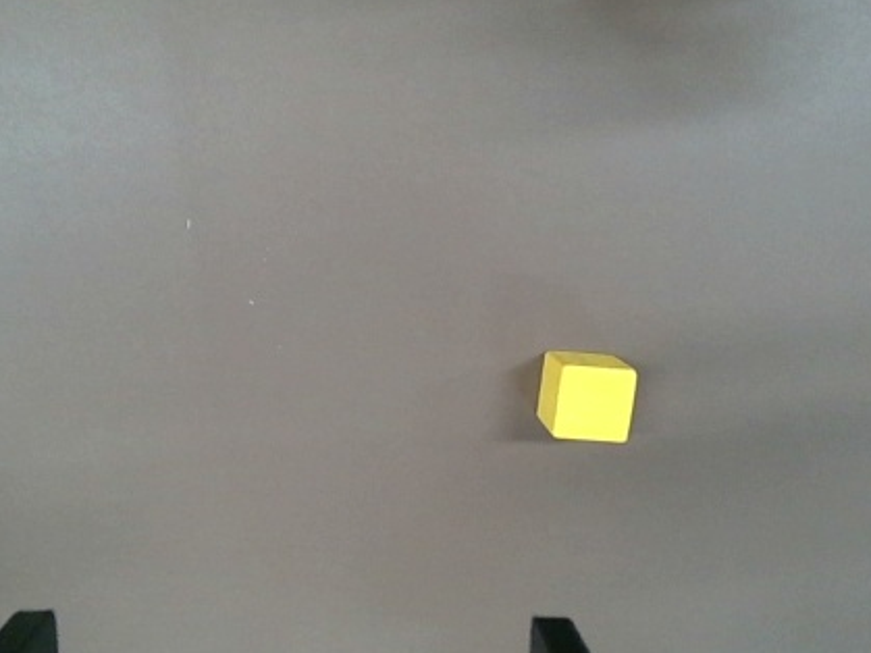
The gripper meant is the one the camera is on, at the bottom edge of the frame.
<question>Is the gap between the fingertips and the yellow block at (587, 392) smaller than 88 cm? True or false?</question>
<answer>True.</answer>
